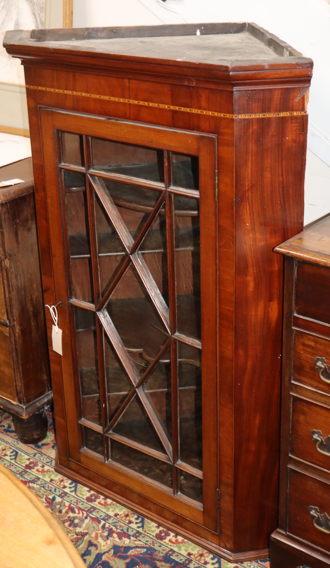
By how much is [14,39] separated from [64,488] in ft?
4.80

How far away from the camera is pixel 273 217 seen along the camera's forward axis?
139 centimetres

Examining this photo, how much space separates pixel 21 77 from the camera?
2.33 m

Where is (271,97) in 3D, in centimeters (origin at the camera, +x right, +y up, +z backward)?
(23, 41, -126)

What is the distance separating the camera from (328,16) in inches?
64.1

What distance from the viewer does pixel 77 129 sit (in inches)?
61.6

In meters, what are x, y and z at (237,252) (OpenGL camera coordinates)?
(0.17, 0.08, -1.39)

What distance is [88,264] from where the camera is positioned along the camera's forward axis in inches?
68.6

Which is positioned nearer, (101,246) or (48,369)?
(101,246)

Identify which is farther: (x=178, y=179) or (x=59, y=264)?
(x=59, y=264)

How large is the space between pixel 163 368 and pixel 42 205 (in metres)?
0.61

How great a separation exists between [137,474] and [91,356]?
42 centimetres

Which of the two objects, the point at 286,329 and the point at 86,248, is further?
the point at 86,248

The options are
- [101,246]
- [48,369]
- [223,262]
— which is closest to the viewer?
[223,262]

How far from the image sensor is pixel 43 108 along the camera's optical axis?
1619mm

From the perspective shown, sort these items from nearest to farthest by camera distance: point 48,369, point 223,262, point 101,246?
point 223,262, point 101,246, point 48,369

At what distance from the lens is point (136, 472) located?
1883mm

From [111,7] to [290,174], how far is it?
1062 mm

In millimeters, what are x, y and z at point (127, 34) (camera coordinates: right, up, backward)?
(-111, 734, -1704)

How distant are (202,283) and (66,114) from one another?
59 cm

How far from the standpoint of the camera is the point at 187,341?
1575mm

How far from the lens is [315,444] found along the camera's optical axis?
1474 mm

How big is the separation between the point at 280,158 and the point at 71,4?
3.82 ft
